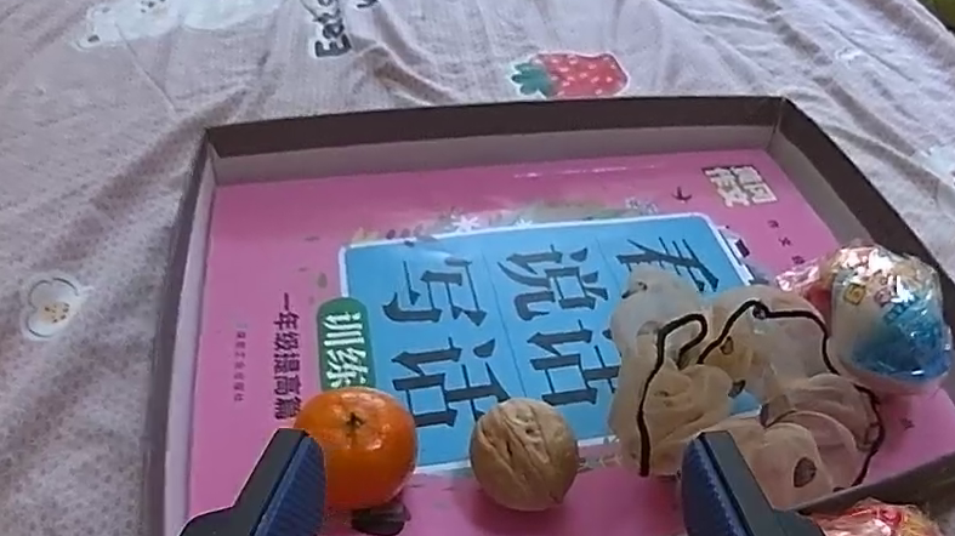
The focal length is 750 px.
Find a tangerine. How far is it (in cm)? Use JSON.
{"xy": [363, 428], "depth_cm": 21.0}
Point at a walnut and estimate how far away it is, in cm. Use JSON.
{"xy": [524, 456], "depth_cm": 21.1}
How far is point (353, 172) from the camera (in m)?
0.346
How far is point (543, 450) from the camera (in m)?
0.212
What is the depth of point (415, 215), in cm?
33.0
